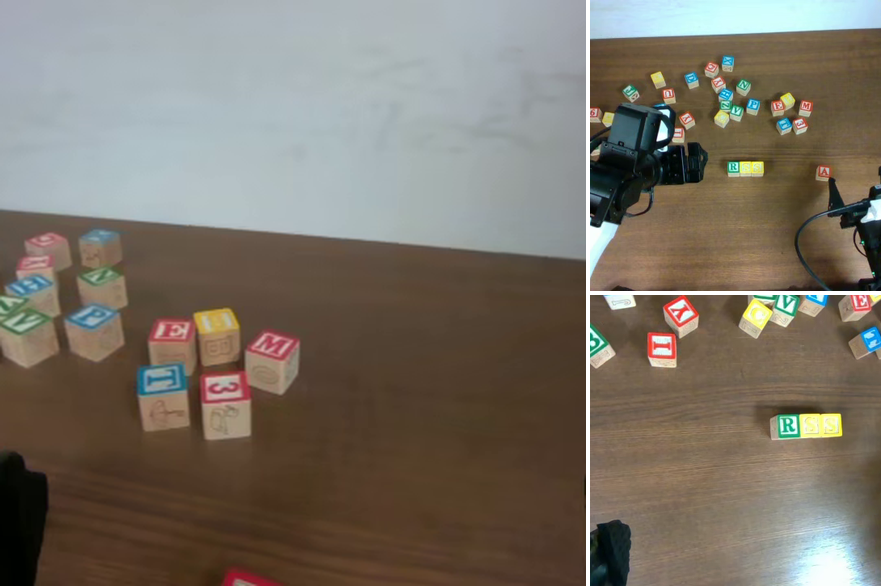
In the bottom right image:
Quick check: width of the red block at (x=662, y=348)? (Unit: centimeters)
Around 3.1 centimeters, I'd say.
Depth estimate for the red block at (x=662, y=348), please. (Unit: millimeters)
Close to 301 millimeters.
